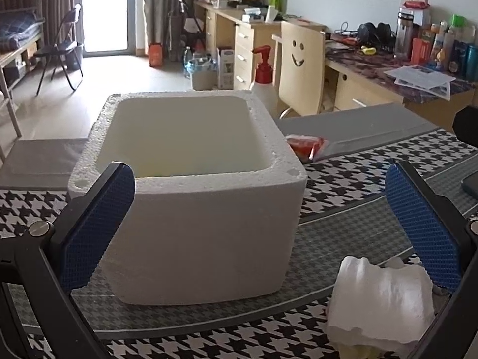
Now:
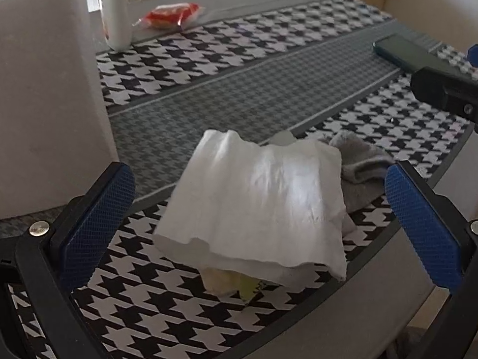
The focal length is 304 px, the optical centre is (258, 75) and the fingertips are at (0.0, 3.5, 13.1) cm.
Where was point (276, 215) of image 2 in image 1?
[396, 314]
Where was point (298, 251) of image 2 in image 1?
[410, 335]
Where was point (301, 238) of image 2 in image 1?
[411, 327]
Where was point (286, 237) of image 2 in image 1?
[403, 327]
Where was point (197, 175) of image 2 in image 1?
[347, 288]
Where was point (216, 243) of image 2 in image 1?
[365, 329]
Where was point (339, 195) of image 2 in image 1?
[430, 302]
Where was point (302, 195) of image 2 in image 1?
[411, 303]
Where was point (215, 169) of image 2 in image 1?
[358, 285]
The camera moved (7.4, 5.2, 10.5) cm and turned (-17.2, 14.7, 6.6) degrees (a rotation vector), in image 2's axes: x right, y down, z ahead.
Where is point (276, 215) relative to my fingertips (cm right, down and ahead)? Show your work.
Same point in image 1: (396, 314)
Lens distortion: too large to triangulate
Depth by eye ≈ 16.0 cm
Right of the camera ≈ 1.0 cm
Down from the camera ≈ 8.0 cm
Offset = (right, down, depth) - fingertips = (1.0, 8.0, 16.0) - (0.0, 3.5, 13.1) = (1.0, 4.5, 2.9) cm
Between the fingers? no
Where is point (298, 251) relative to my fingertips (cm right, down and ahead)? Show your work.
Same point in image 1: (410, 335)
Lens distortion: too large to triangulate
Depth by eye ≈ 13.6 cm
Right of the camera ≈ 2.1 cm
Down from the camera ≈ 9.0 cm
Offset = (right, down, depth) - fingertips = (2.1, 9.0, 13.6) - (0.0, 3.5, 13.1) = (2.1, 5.5, 0.5) cm
Between the fingers? no
